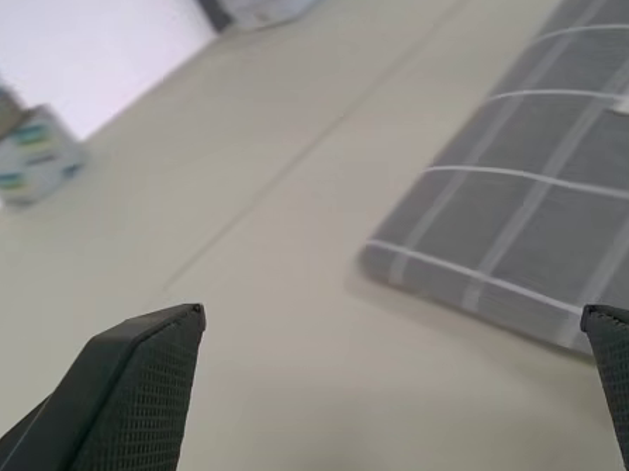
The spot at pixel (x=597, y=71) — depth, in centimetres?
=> 22.0 centimetres
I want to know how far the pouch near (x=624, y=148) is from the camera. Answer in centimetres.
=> 19.2 centimetres
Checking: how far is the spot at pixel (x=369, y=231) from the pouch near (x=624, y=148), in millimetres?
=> 108 millimetres
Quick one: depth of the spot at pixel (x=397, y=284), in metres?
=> 0.215 metres
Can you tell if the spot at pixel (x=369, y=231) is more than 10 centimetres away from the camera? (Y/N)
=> Y
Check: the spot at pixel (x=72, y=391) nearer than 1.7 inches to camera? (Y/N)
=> N
